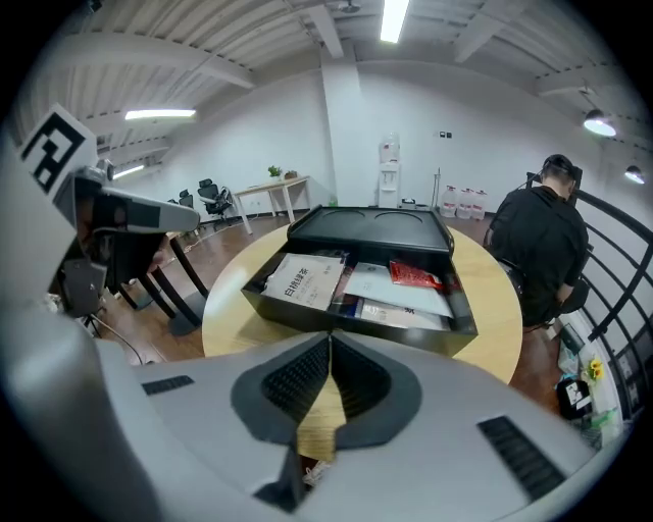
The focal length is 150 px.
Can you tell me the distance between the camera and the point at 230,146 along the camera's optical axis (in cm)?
259.0

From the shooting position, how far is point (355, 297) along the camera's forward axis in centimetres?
17.9

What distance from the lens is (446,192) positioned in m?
2.10

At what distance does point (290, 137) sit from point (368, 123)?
1392 millimetres

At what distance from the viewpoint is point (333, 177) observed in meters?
2.62

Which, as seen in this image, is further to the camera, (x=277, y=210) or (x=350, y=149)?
(x=277, y=210)

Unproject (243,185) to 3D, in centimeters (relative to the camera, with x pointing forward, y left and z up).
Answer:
(307.3, 191.7, 168.1)

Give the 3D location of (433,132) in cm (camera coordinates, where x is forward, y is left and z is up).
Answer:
(171.8, -166.8, 199.2)

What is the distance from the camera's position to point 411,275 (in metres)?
0.19

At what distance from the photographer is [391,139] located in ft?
5.98

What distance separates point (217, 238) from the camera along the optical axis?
272.9 centimetres

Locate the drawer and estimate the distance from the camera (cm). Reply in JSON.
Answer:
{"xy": [358, 294], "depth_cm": 17.6}

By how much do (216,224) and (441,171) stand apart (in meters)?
5.04

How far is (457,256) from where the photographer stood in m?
0.25

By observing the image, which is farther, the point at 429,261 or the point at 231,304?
the point at 231,304

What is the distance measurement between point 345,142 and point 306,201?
1.34m

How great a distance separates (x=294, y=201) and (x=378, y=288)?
3216mm

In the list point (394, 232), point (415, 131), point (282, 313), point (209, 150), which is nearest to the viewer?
point (282, 313)
